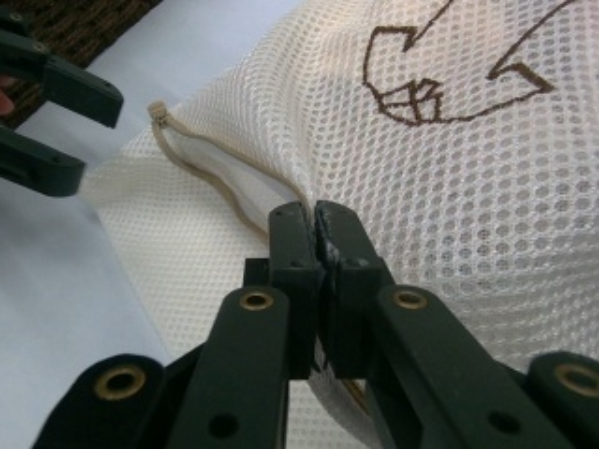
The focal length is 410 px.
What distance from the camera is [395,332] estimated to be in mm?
64

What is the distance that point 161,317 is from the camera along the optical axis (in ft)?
0.64

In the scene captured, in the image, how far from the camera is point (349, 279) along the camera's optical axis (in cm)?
7.7

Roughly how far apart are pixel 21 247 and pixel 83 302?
6.9 centimetres

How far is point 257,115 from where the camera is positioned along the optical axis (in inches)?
5.59

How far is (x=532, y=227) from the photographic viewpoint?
0.317 feet

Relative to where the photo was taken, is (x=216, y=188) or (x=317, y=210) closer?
(x=317, y=210)

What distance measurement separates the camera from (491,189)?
0.350 ft

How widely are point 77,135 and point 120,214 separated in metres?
0.10

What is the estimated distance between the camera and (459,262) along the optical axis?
100 mm

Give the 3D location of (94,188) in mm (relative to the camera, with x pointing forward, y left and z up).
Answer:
(243, 125, 22)

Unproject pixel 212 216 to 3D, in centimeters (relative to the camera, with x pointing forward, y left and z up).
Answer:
(21.3, 4.6, 0.4)

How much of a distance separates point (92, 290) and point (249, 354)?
0.639ft

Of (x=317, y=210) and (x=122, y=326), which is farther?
(x=122, y=326)

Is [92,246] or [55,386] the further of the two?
[92,246]

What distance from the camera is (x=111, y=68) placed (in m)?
0.31

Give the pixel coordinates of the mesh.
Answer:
[496,204]

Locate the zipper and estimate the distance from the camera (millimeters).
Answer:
(208, 176), 212 millimeters

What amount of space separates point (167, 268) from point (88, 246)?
0.209 ft
